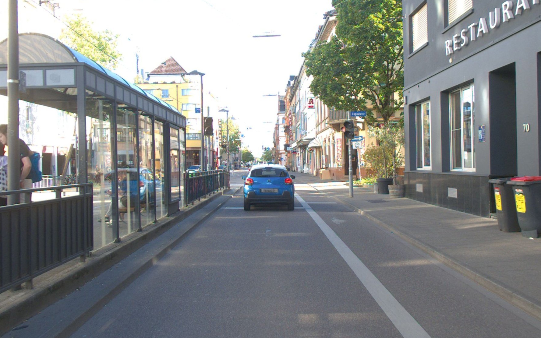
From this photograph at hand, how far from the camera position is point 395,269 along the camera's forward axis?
717 centimetres

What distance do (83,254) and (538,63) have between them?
8.95 meters

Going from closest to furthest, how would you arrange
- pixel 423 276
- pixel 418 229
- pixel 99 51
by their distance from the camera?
pixel 423 276 < pixel 418 229 < pixel 99 51

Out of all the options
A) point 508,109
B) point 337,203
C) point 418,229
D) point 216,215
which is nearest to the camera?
point 418,229

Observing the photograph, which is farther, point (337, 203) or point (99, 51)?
point (99, 51)

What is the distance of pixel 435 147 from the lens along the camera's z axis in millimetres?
15479

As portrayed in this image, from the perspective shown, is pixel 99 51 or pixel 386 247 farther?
pixel 99 51

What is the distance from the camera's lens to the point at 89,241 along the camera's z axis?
21.0ft

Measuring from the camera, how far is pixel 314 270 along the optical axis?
7182mm

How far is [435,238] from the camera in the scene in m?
9.29

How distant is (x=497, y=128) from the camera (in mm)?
11652

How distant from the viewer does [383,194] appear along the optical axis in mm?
20769

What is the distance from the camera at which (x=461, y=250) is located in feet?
26.3

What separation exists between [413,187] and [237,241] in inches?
420

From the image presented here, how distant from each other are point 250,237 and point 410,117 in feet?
33.5

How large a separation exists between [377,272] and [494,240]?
3029 mm

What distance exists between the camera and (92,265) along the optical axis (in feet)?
20.3

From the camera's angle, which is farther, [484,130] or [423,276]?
[484,130]

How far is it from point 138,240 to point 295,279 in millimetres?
3061

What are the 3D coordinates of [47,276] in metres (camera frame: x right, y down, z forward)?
(-2.45, 1.13, 5.48)

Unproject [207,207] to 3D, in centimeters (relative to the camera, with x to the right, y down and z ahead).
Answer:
(-209, 120, 1630)

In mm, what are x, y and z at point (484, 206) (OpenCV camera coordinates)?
(5295, 876, 12069)

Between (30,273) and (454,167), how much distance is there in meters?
12.8
